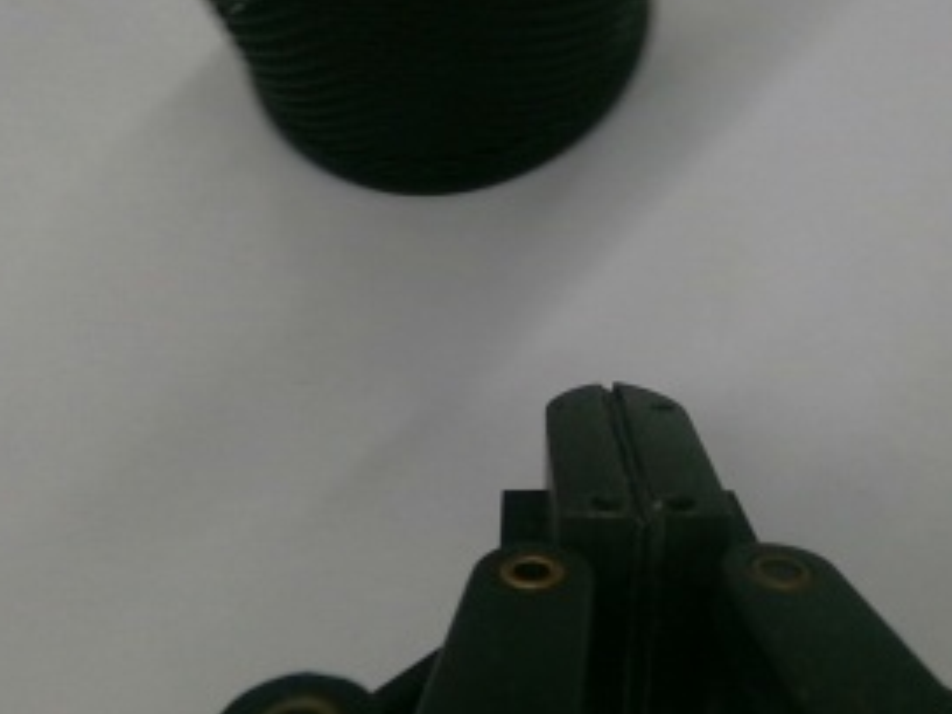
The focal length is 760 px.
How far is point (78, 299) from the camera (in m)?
0.144
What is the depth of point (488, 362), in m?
0.133
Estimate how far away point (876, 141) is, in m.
0.138
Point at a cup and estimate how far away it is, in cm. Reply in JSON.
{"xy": [435, 92], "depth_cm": 12.1}
